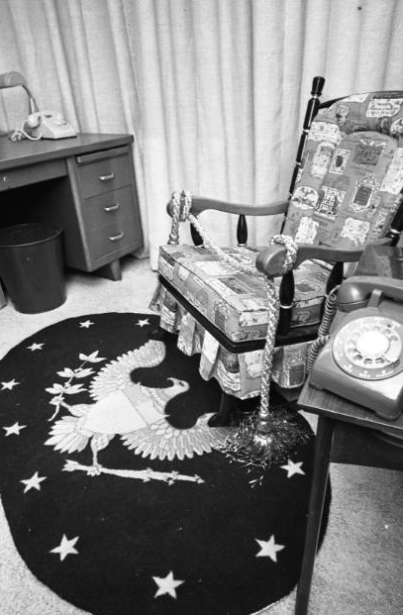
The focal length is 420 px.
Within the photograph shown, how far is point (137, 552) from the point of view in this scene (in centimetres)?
100

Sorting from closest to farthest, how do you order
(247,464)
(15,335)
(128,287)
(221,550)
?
(221,550), (247,464), (15,335), (128,287)

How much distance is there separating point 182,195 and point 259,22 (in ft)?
2.57

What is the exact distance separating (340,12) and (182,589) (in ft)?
6.23

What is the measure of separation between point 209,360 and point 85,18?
1.86 meters

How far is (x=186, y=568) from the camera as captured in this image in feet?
3.13

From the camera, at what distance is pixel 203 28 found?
6.17ft

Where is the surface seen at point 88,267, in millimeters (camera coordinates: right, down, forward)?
(-569, -196, 2162)

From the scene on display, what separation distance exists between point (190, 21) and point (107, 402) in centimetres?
169

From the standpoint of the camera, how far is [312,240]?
1.56 metres

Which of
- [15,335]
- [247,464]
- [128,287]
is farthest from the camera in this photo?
[128,287]

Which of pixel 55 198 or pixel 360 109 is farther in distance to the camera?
pixel 55 198

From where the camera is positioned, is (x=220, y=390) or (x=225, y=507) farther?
(x=220, y=390)

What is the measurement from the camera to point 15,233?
7.01 feet

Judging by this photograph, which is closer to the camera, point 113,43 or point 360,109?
point 360,109

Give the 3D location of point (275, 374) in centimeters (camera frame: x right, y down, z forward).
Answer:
(23, 21, 129)

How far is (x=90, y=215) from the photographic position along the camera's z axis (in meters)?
2.12

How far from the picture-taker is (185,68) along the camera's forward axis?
203 cm

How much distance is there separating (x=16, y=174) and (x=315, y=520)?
5.56 feet

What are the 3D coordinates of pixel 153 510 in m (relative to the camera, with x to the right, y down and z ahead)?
(-0.13, 0.54, 1.10)

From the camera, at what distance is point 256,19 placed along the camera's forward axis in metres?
1.72

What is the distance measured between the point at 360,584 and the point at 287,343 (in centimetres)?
63

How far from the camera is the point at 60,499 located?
1.14m
